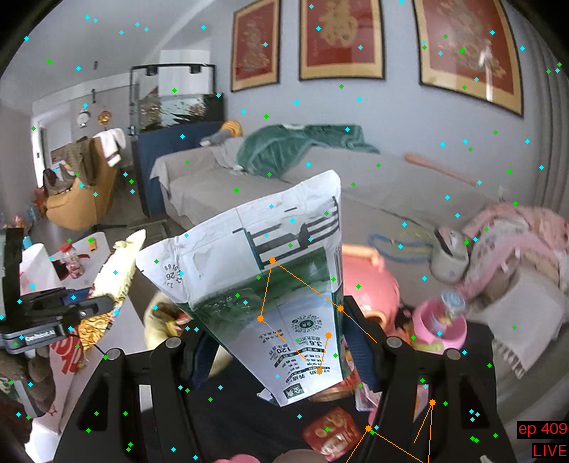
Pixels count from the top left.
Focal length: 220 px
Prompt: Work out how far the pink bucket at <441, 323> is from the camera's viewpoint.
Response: Somewhere near 285 millimetres.

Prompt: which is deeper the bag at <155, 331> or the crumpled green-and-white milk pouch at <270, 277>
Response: That would be the bag.

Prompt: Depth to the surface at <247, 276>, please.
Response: I'd estimate 72 millimetres.

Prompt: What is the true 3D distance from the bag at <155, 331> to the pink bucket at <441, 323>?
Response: Looks like 524 millimetres.

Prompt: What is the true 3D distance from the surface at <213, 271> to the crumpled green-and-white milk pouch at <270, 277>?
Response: They're about 19 millimetres apart.

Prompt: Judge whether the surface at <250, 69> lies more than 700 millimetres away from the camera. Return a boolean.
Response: True

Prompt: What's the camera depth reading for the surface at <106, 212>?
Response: I'd say 1574 millimetres.

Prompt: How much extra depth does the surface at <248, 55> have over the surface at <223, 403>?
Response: My estimate is 1240 millimetres.

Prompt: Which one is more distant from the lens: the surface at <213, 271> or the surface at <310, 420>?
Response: The surface at <310, 420> is further.

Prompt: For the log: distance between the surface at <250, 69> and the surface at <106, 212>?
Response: Roughly 1931 millimetres in a straight line.

